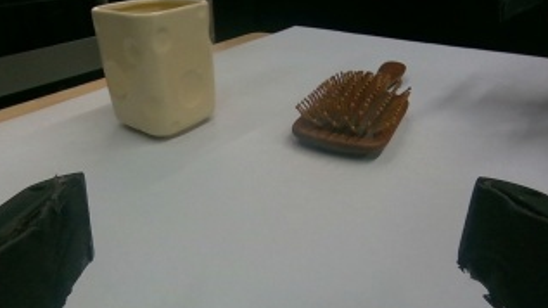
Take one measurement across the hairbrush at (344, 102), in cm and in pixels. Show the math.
Real span ~ 9.1 cm
Edge pixels: (307, 96), (404, 113)
Span in the image = sqrt((404 - 307)**2 + (113 - 96)**2) = 98 px
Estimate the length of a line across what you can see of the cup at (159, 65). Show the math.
Real span ~ 9.7 cm
Edge pixels: (104, 71), (211, 61)
Span in the image = sqrt((211 - 104)**2 + (71 - 61)**2) = 107 px
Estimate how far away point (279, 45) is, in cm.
62.1
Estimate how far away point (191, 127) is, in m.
0.37
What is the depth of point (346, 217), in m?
0.25
